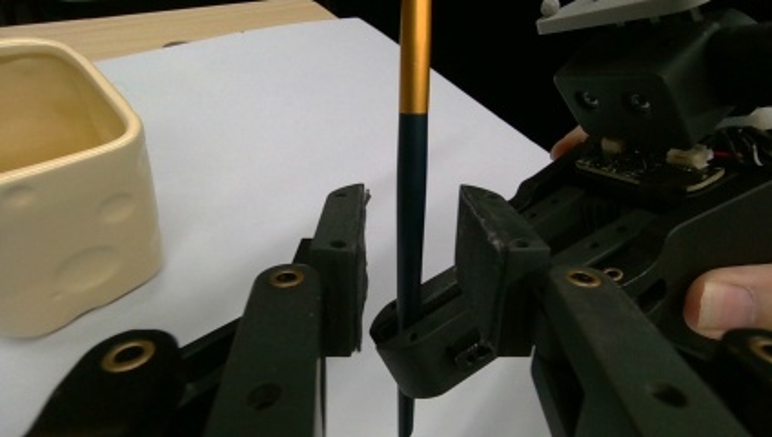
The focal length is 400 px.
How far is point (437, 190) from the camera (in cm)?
37.0
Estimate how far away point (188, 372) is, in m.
0.07
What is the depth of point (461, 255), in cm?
10.6
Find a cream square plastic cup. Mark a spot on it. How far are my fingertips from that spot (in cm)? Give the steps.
Where the fingertips would meet: at (421, 225), depth ~ 11.2 cm
Cream square plastic cup: at (79, 212), depth ~ 15.7 cm
Forward = object depth - fingertip depth = 15.7 - 11.2 = 4.5 cm
Right of the fingertips ~ -13.3 cm
Down from the fingertips ~ -0.5 cm
Straight-line distance = sqrt(forward**2 + right**2 + down**2) = sqrt(4.5**2 + (-13.3)**2 + (-0.5)**2) = 14.0 cm
